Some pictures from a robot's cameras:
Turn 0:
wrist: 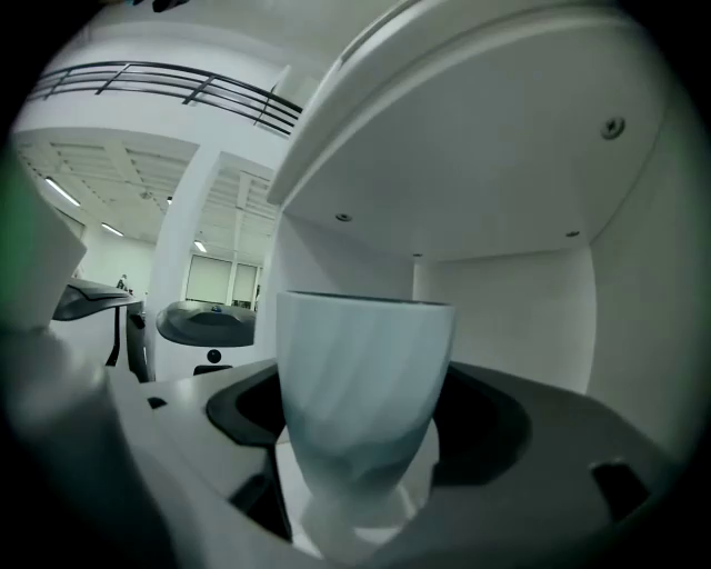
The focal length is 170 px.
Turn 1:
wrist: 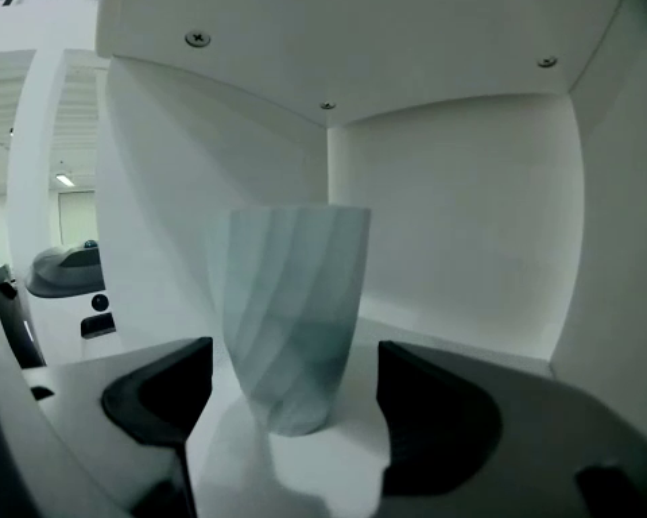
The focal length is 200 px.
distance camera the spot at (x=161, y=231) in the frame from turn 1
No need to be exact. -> roughly 10 cm
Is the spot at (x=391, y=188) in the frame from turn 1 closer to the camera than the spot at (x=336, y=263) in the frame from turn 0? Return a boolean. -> false
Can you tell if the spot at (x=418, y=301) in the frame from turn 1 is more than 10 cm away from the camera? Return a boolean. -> true
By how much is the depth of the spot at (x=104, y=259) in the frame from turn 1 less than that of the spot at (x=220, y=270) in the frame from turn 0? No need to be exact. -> 449 cm
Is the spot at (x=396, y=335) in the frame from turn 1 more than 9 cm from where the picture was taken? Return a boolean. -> true
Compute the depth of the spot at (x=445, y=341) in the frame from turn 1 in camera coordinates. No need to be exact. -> roughly 19 cm
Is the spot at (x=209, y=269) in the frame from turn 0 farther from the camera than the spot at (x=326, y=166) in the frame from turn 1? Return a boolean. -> true
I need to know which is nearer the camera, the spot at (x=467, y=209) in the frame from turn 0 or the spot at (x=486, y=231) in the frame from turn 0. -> the spot at (x=467, y=209) in the frame from turn 0
